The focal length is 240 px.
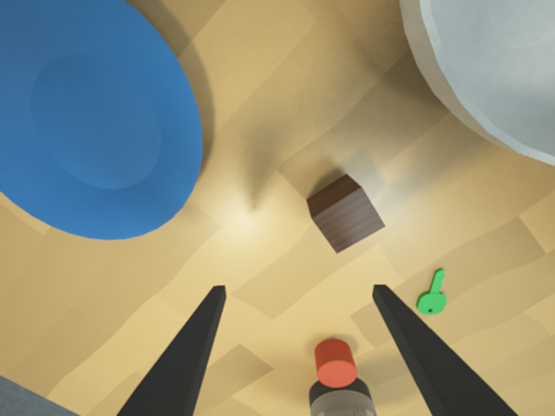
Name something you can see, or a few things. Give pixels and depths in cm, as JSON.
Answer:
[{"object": "key", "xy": [433, 296], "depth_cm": 19.6}, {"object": "cylinder", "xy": [335, 363], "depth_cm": 20.1}, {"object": "plate", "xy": [94, 118], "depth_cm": 15.0}, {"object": "block", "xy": [343, 213], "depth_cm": 13.8}]

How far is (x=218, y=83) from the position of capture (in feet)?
0.476

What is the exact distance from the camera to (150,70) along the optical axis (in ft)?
0.437

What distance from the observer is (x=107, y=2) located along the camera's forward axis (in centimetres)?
11.6

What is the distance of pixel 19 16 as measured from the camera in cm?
12.4

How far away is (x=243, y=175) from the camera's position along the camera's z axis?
0.166m

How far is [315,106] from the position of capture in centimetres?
14.9

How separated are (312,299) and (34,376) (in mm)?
308

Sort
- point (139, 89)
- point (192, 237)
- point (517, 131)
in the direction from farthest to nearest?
point (192, 237), point (139, 89), point (517, 131)

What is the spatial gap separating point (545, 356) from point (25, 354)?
0.507 m

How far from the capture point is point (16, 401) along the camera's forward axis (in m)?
1.252

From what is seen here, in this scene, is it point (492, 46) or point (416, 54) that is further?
point (492, 46)

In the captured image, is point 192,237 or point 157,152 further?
point 192,237

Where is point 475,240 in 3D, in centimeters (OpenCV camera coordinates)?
(15.2, 2.5, 18.0)

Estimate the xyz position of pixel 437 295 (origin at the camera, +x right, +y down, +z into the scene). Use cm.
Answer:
(13.3, 7.2, 19.5)

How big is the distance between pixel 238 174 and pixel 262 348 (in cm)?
17.1

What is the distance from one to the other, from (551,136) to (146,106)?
22.2 cm

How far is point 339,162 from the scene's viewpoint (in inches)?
6.34
